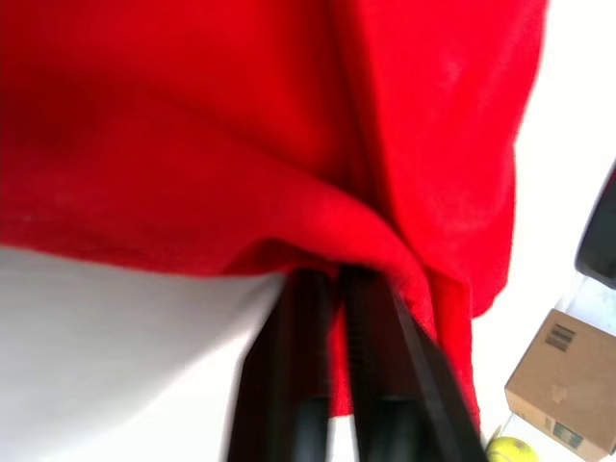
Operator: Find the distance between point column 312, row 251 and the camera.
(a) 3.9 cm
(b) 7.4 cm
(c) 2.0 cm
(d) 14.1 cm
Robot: (b)
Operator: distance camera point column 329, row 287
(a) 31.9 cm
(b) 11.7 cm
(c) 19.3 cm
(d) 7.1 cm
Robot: (d)
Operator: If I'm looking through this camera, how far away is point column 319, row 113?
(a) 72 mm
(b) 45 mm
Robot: (a)
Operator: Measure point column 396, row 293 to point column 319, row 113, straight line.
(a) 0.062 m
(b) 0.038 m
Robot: (b)
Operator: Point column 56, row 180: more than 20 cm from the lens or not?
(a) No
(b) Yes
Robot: (a)
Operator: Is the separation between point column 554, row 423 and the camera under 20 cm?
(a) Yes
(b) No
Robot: (b)
